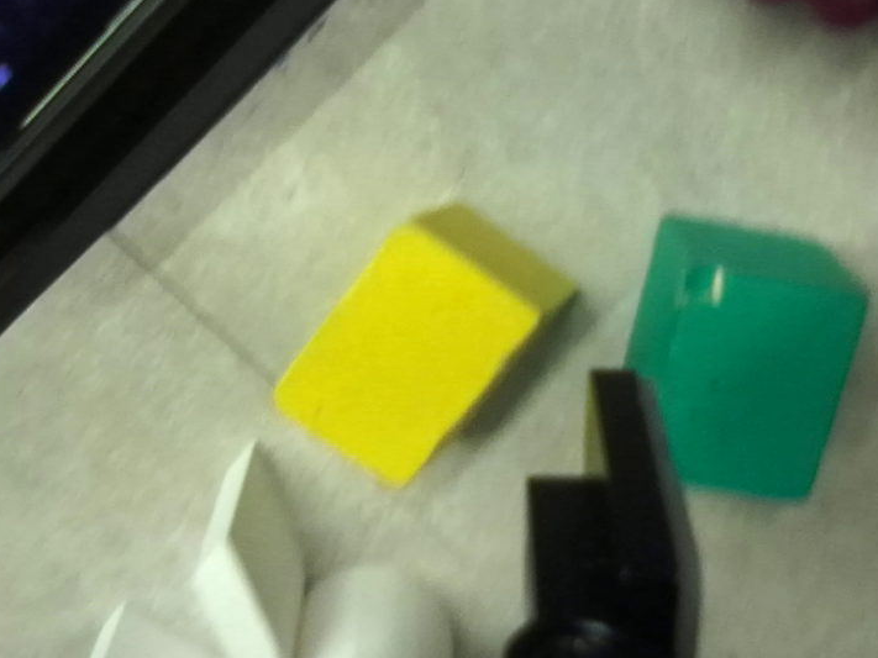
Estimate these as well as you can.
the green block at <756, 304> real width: 3.9 cm
